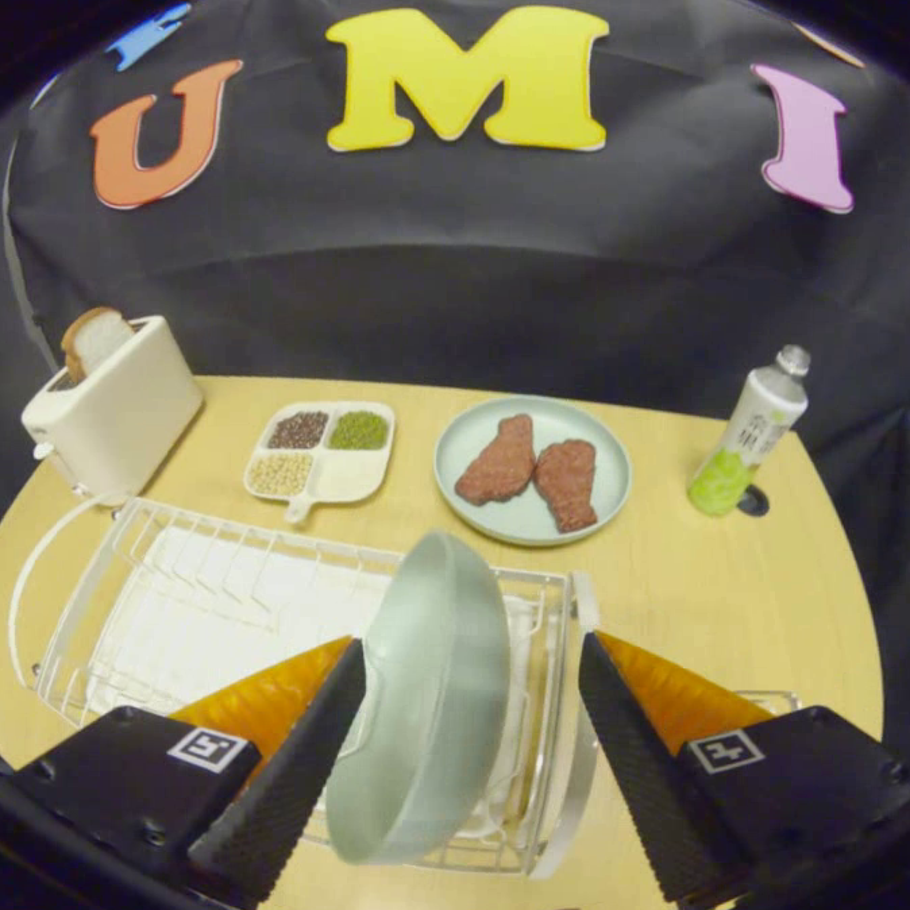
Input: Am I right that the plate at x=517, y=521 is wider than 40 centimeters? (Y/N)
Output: N
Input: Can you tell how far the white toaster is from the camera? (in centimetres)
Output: The camera is 35.1 centimeters from the white toaster.
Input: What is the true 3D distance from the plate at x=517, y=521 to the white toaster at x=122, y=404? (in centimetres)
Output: Around 45.8 centimeters.
